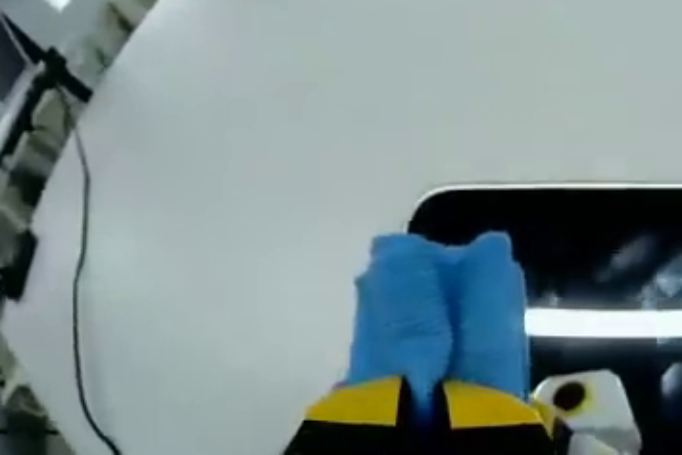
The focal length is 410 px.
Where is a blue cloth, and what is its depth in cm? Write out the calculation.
Position in the image: (442, 310)
Opposite edges: (357, 326), (522, 323)
Span in pixels = √((522 − 357)² + (326 − 323)²) = 165 px
Real span ≈ 4.9 cm
Depth = focal length × real span / span in pixels = 410 × 4.9 / 165 = 12.2 cm
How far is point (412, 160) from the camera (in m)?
0.184
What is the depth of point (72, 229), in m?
0.320
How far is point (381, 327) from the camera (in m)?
0.112
